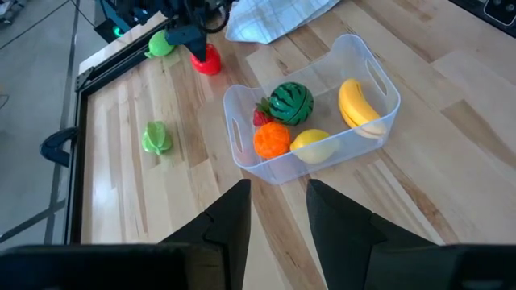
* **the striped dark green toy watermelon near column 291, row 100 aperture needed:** 5.8 cm
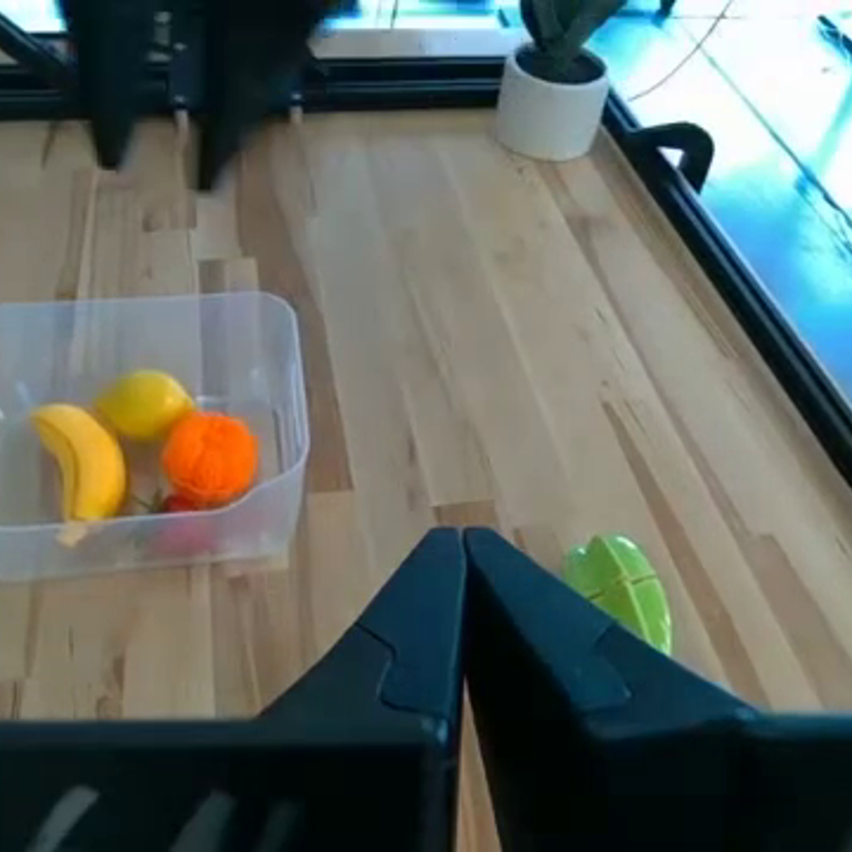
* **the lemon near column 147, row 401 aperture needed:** 4.4 cm
